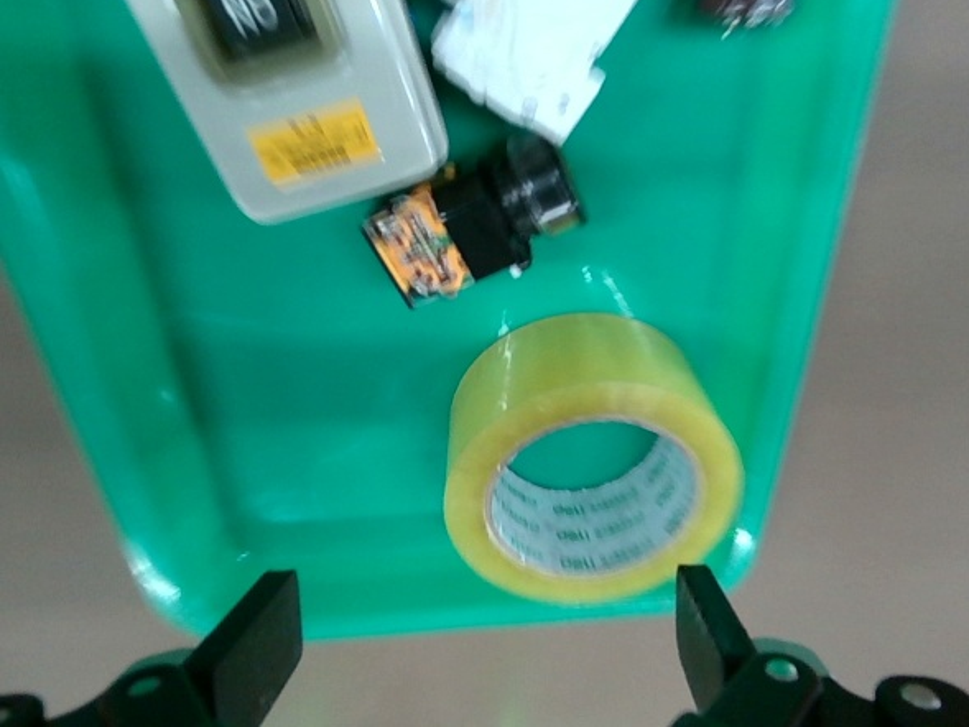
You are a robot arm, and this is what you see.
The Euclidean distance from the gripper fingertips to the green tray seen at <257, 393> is 14.1cm.
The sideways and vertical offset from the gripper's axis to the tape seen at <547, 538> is 1.7cm to the right and 3.0cm down.
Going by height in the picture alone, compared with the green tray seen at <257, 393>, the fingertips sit lower.
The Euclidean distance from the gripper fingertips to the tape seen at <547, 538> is 10.6cm.
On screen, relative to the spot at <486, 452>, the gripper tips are lower.
